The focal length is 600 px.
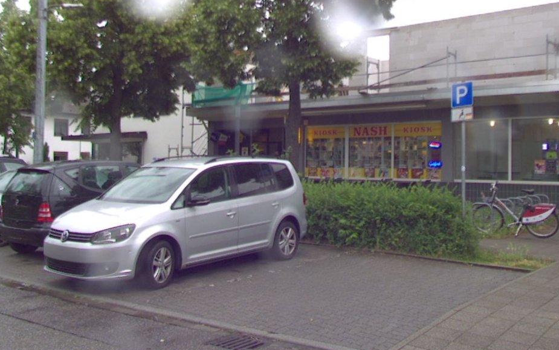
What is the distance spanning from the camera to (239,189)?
349 inches

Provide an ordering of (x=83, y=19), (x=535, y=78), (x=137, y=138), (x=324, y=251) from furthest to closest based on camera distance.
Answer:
(x=137, y=138)
(x=83, y=19)
(x=535, y=78)
(x=324, y=251)

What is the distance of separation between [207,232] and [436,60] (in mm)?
15128

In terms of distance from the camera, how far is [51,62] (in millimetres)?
19947

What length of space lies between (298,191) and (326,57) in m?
7.42

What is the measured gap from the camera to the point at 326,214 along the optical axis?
11.1 metres

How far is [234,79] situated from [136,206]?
430 inches

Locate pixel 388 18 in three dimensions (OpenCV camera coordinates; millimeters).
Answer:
(3265, -4556, 17986)

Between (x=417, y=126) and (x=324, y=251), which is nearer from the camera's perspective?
(x=324, y=251)

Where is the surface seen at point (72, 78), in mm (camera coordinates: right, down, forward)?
(-7107, -3203, 20384)

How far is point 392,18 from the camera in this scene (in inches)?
710

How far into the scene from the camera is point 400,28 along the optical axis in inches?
859

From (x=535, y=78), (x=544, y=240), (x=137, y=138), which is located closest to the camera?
(x=544, y=240)

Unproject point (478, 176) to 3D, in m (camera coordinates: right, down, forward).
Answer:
(7.28, 0.03, 22.26)

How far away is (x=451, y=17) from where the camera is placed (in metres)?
20.6

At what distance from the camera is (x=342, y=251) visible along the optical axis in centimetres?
1069

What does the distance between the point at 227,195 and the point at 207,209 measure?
98cm

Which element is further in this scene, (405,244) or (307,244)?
(307,244)

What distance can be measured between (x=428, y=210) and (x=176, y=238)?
175 inches

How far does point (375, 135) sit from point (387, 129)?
21.3 inches

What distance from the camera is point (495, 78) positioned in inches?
744

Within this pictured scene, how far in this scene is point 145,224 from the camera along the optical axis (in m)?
7.45

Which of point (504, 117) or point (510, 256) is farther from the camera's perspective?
point (504, 117)
